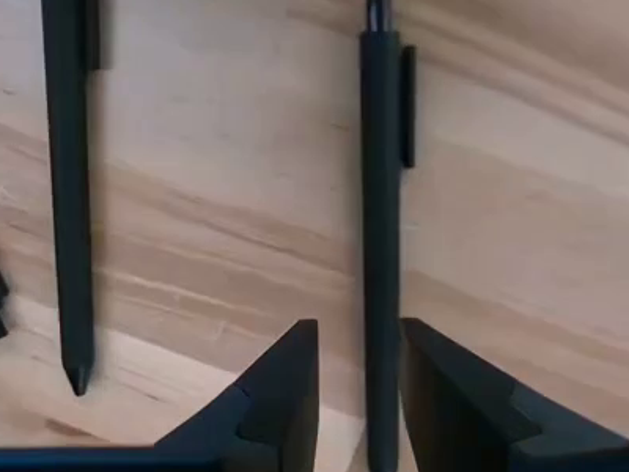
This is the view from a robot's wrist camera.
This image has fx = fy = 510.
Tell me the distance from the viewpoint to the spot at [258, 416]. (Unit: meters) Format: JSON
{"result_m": 0.064}
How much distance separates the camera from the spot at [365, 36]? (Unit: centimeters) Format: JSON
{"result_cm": 12.4}
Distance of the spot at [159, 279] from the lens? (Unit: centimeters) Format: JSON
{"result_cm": 15.7}
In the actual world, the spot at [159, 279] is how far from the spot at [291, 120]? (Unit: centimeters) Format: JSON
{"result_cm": 6.3}
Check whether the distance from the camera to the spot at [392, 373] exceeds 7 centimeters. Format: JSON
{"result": true}
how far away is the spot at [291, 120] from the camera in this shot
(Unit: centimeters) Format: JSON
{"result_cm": 13.8}
